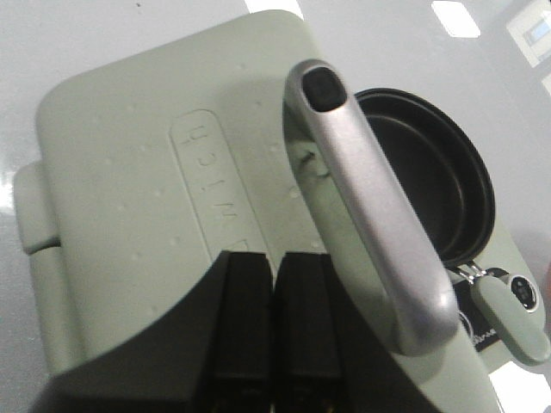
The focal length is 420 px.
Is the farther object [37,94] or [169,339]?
[37,94]

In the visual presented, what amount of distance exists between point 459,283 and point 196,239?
0.24 m

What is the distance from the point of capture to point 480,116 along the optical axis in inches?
22.90

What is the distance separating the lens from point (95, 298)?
186 mm

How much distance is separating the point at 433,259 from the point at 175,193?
4.56 inches

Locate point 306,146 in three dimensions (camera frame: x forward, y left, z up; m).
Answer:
(0.165, -0.012, 0.016)

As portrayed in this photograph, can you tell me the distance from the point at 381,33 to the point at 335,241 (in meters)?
0.49

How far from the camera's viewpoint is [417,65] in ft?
1.90

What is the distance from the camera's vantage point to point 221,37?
0.729 ft

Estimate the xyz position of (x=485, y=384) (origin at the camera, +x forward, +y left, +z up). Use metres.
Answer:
(0.177, -0.087, -0.082)

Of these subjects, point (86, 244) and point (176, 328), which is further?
point (86, 244)

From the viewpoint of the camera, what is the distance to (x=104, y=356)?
0.07m

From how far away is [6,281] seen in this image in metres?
0.28

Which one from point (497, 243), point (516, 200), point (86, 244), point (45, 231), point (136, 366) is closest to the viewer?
point (136, 366)

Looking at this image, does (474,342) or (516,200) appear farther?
(516,200)

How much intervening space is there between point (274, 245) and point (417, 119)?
10.75 inches

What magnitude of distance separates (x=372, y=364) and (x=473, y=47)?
69.7 centimetres

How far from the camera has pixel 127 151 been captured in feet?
0.68

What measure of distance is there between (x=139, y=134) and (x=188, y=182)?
3.8cm

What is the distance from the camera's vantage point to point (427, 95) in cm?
55.9

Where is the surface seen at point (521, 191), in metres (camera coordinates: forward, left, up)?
(0.541, -0.311, -0.005)

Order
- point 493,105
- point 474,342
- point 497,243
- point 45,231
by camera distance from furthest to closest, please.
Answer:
point 493,105, point 497,243, point 474,342, point 45,231

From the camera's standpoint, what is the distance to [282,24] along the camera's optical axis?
0.22 meters
